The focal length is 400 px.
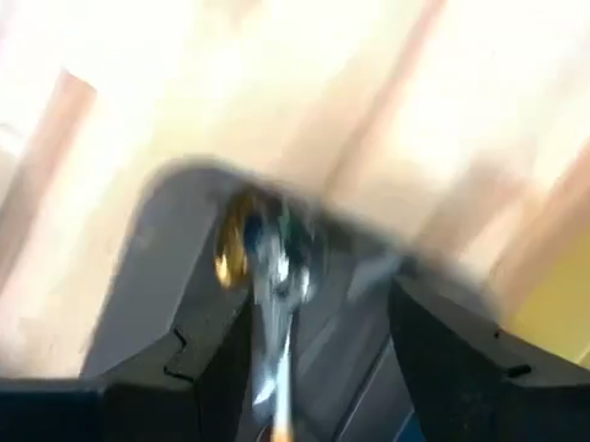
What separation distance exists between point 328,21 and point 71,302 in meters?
0.228

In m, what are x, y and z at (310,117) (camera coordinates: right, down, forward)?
(0.008, -0.056, 0.216)

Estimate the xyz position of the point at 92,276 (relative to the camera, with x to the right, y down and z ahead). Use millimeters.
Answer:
(-127, 35, 245)

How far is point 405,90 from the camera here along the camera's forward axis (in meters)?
0.209

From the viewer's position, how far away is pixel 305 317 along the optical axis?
0.234 meters

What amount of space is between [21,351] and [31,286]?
48 millimetres

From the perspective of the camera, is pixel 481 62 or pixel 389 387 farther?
pixel 389 387

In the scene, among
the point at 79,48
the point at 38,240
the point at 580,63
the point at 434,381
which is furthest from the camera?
the point at 38,240

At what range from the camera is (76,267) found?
24.5cm

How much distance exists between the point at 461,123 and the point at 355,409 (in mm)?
173

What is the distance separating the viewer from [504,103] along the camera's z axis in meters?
0.205

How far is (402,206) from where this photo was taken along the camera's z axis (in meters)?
0.218

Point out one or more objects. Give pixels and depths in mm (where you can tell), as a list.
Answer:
- metal utensil (271,265)
- bin (153,283): 240 mm

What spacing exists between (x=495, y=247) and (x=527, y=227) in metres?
0.019

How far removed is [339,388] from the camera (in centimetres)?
23.8

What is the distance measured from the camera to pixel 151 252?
0.238 meters

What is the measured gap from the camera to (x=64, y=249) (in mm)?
244
